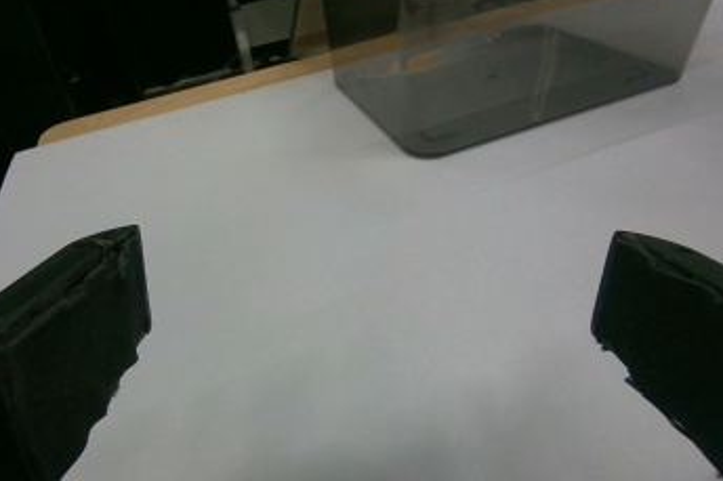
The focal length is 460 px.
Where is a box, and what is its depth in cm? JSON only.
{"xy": [473, 55], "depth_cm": 25.9}
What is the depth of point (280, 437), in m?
0.169
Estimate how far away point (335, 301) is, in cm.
21.6
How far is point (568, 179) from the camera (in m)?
0.262
